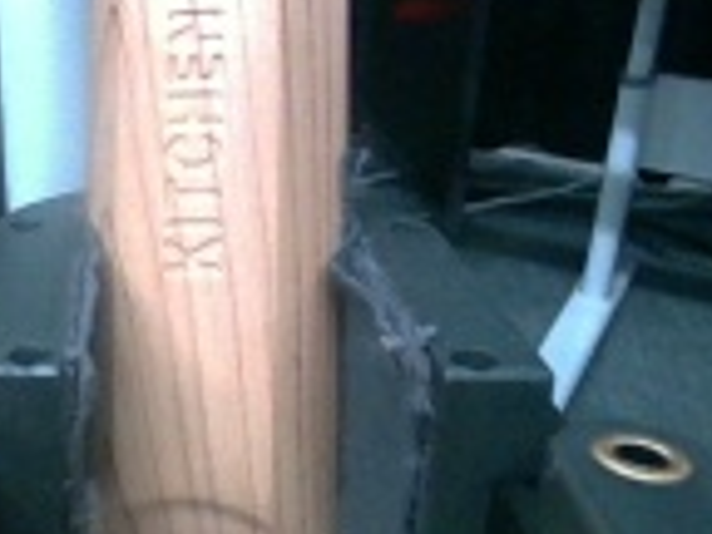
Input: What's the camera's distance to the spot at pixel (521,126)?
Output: 2147 mm
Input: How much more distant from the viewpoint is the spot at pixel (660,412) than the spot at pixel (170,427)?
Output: 1489 mm
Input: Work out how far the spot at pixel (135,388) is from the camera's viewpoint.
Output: 92 mm
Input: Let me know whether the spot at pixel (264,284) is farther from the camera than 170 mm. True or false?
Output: False
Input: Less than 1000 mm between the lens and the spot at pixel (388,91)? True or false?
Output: False
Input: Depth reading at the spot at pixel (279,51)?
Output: 94 mm
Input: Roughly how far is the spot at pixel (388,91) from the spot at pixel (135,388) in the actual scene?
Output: 1914 mm
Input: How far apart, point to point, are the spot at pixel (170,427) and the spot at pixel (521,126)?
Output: 2098 mm
